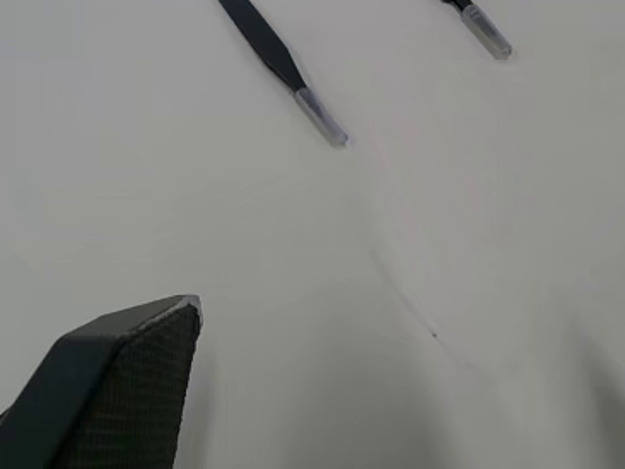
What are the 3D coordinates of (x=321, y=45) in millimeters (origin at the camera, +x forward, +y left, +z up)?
(189, -3, 53)

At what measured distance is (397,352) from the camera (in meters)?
0.13

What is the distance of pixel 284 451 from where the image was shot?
0.388 ft

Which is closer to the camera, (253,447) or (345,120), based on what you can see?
(253,447)

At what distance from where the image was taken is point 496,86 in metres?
0.18

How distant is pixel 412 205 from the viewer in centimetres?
15.2

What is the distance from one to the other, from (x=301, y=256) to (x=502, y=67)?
0.268 feet

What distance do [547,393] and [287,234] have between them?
64 mm

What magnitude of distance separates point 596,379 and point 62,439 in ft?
0.32

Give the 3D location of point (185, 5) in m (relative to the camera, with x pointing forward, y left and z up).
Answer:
(0.205, 0.038, 0.068)

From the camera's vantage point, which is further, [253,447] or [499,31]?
[499,31]

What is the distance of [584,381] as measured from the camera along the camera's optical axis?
0.12 m

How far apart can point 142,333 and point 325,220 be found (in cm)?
7.5

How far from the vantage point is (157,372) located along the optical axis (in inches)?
3.44

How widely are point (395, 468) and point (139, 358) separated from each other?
2.22 inches

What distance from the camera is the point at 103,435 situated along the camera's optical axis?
69 mm

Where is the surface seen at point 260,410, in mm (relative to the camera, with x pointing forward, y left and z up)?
(123, 9, -32)

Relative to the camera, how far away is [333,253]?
145mm

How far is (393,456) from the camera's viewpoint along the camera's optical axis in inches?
4.60

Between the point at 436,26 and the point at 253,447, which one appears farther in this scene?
the point at 436,26
